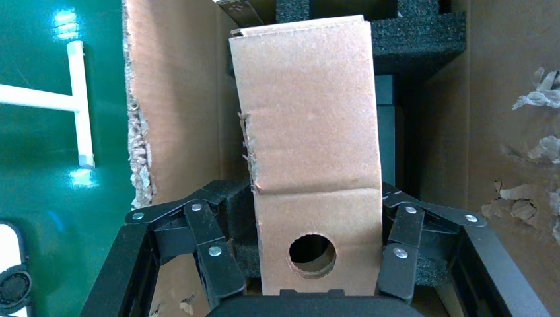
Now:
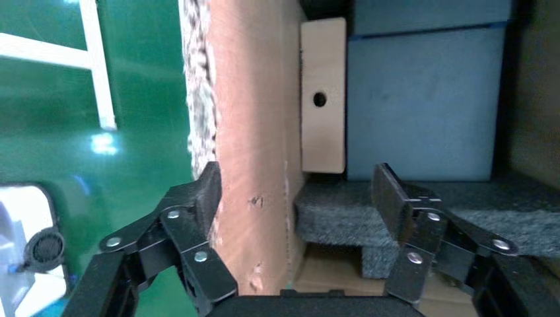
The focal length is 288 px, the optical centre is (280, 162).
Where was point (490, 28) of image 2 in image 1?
[382, 106]
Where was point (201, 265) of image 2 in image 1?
on the gripper
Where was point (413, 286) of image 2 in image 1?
on the gripper
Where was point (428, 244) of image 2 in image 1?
on the gripper
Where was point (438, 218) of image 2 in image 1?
on the gripper
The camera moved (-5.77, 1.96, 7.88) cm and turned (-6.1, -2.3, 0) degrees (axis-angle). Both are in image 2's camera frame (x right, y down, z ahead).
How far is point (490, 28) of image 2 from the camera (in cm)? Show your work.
In image 1: (382, 106)
Lens distortion: small
Without the rotation = (382, 106) rotated by (6.1, 2.3, 0) degrees = (398, 72)
Disparity in x = 398 - 490 = -92 px
Pixels from centre = 398 - 280 = 118 px
Depth = (focal length × move right - pixels from centre × move ahead) / disparity = (288 × (-5.77) - 118 × 7.88) / (-92) = (-1661.76 - 929.84) / (-92) = -2591.6 / (-92) = 28.2 cm
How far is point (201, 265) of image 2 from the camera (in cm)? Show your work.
In image 1: it moves with the camera, so can't triangulate
Estimated depth ≈ 8.5 cm
